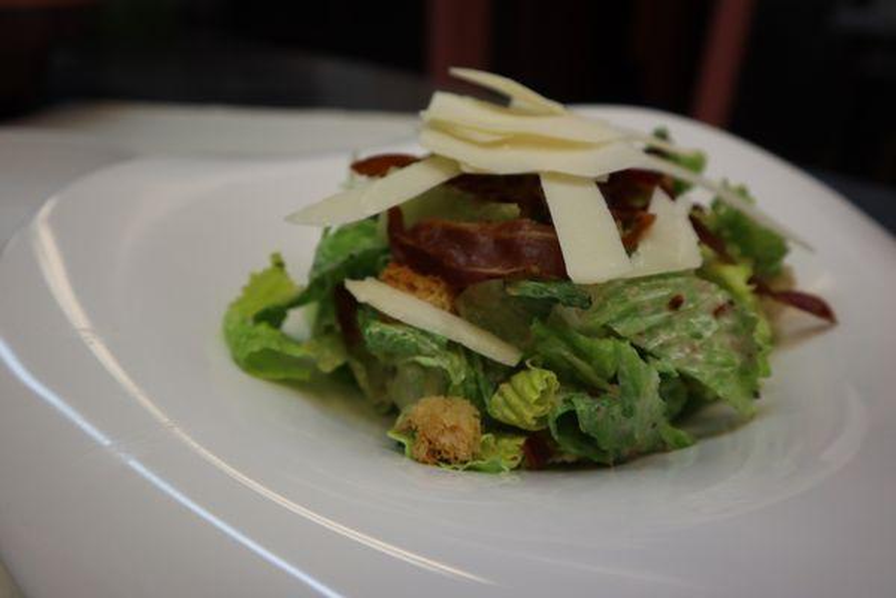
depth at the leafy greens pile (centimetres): 36.6
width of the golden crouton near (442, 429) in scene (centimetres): 2.0
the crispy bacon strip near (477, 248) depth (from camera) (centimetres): 36.8
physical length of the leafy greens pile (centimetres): 13.9
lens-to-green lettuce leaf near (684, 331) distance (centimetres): 36.9
